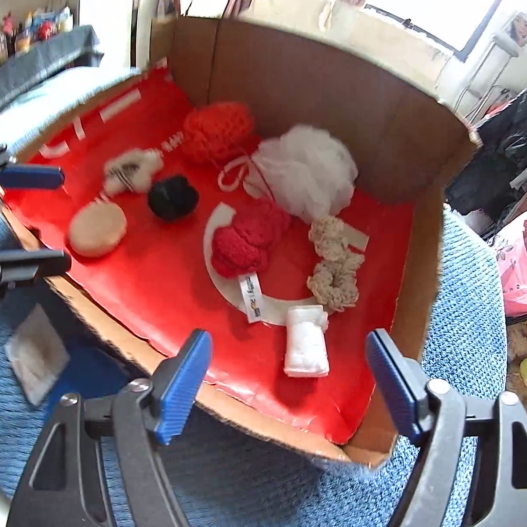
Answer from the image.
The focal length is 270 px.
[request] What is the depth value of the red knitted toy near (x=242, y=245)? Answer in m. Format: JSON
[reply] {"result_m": 0.183}
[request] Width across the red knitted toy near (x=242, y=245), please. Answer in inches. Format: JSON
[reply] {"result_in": 1.5}
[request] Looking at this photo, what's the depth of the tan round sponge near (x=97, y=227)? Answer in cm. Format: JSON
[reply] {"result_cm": 17.6}
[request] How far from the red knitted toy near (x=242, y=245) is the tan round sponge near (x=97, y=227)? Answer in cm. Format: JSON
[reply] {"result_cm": 12.5}
